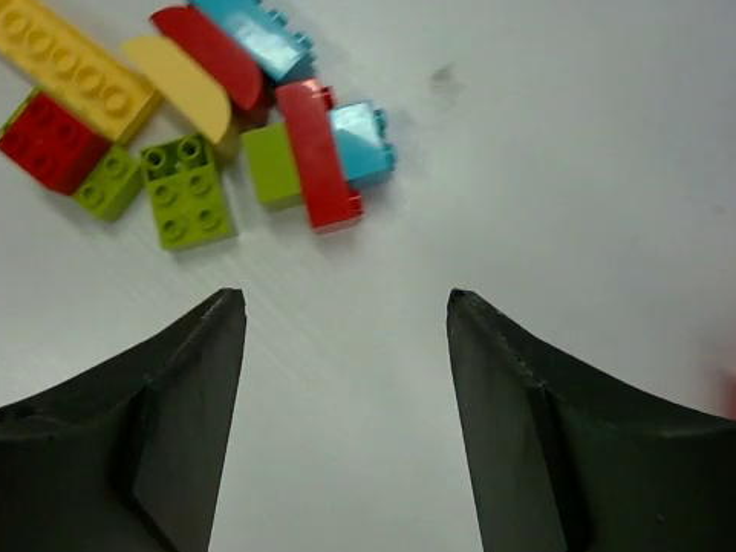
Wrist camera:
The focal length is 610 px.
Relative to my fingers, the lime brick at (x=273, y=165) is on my left.
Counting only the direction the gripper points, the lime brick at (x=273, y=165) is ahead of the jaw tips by 3.9 inches.
